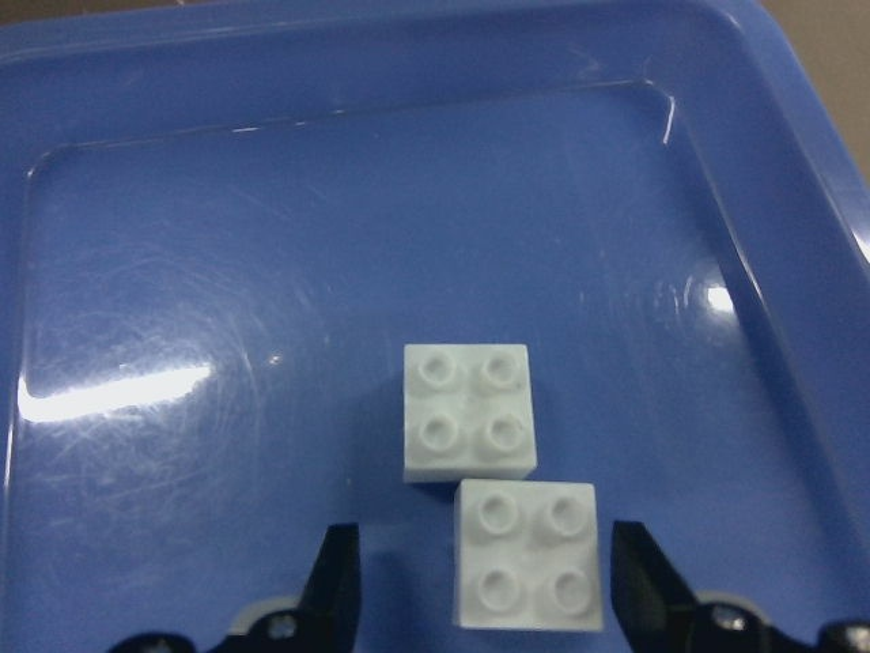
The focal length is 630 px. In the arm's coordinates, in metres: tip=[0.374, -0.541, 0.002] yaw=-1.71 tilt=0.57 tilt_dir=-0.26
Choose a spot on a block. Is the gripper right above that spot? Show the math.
Block: pixel (469, 425)
Where the gripper would land: (484, 554)
Offset right in the picture ≈ -0.005 m
Offset up in the picture ≈ 0.029 m
Picture right, in the arm's axes = (cos(yaw), sin(yaw)) = (cos(-1.71), sin(-1.71)) = (-0.139, -0.990)
Picture up, in the arm's axes = (-sin(yaw), cos(yaw)) = (0.990, -0.139)
Move = offset right × picture right + offset up × picture up = -0.005 × (-0.139, -0.990) + 0.029 × (0.990, -0.139) = (0.029, 0.001) m
New position = tip + move = (0.374, -0.541) + (0.029, 0.001) = (0.403, -0.540) m
Length of the move = √(0.029² + 0.001²) = 0.029 m
Lined up (within 0.02 m)? 0.029 ≥ 0.02, so no
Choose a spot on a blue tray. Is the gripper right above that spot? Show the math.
Blue tray: pixel (258, 196)
Where the gripper would land: (484, 554)
Offset right in the picture ≈ -0.068 m
Offset up in the picture ≈ 0.109 m
Picture right, in the arm's axes = (cos(yaw), sin(yaw)) = (cos(-1.71), sin(-1.71)) = (-0.139, -0.990)
Picture up, in the arm's axes = (-sin(yaw), cos(yaw)) = (0.990, -0.139)
Move = offset right × picture right + offset up × picture up = -0.068 × (-0.139, -0.990) + 0.109 × (0.990, -0.139) = (0.117, 0.052) m
New position = tip + move = (0.374, -0.541) + (0.117, 0.052) = (0.491, -0.489) m
Length of the move = √(0.117² + 0.052²) = 0.128 m
Lined up (within 0.02 m)? 0.128 ≥ 0.02, so no
